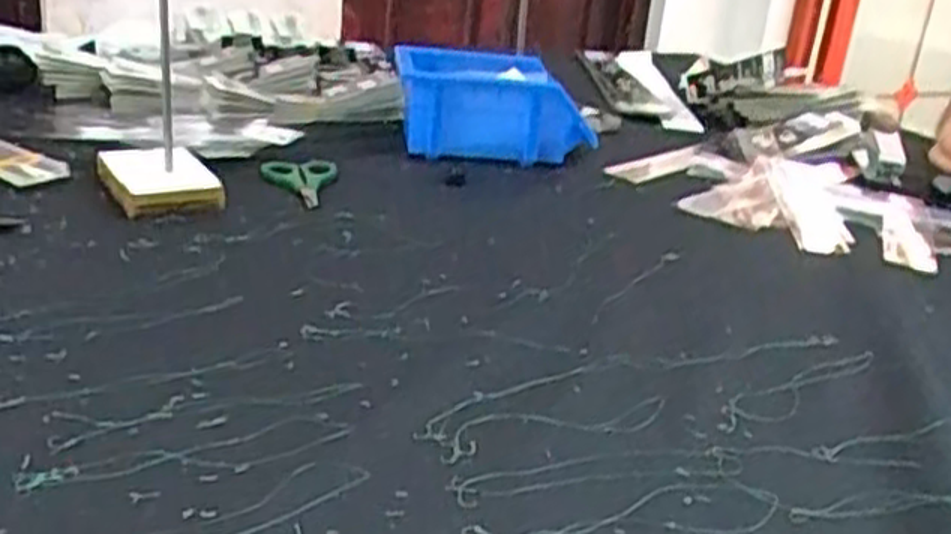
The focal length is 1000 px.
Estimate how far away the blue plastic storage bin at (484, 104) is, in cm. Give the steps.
Edges: (403, 120), (598, 135)
Physical size parallel to the image plane ≈ 18.6 cm
Size in pixels = sqrt((598 - 403)^2 + (135 - 120)^2) = 196 px
Distance = focal length * physical size / size in pixels = 1000 * 18.6 / 196 = 94.9 cm
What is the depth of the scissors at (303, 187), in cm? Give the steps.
Edges: (259, 173), (338, 173)
Physical size parallel to the image plane ≈ 6.2 cm
Size in pixels = 338 - 259 = 79 px
Distance = focal length * physical size / size in pixels = 1000 * 6.2 / 79 = 78.5 cm
